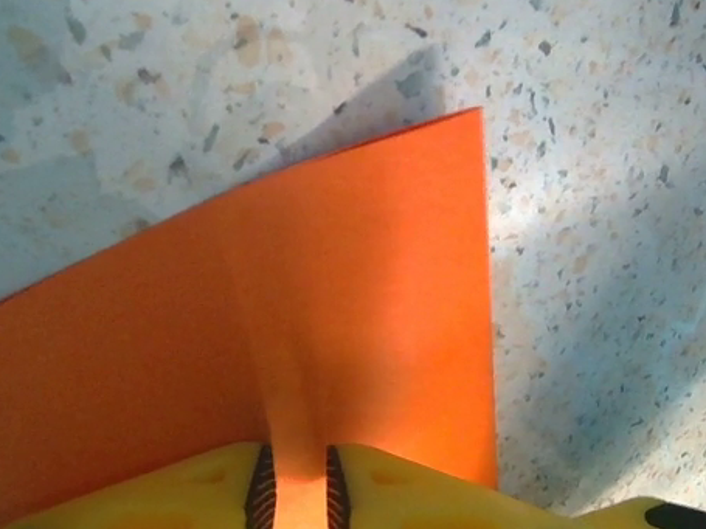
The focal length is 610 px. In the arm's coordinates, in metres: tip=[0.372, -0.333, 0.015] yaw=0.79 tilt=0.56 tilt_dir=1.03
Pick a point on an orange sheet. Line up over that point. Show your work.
Orange sheet: at (306, 311)
Where the gripper would land: (296, 468)
Error right in the picture ~ 0.002 m
Error up in the picture ~ 0.027 m
Picture right, in the arm's axes = (cos(yaw), sin(yaw)) = (cos(0.79), sin(0.79)) = (0.704, 0.710)
Picture up, in the arm's axes = (-sin(yaw), cos(yaw)) = (-0.710, 0.704)
Move = error right * picture right + error up * picture up = 0.002 * (0.704, 0.710) + 0.027 * (-0.710, 0.704) = (-0.018, 0.020) m
New position = tip + move = (0.372, -0.333) + (-0.018, 0.020) = (0.354, -0.313) m
Distance to move = sqrt((-0.018)**2 + 0.020**2) = 0.027 m
Lined up before moving (within 0.02 m)? 0.027 >= 0.02, so no
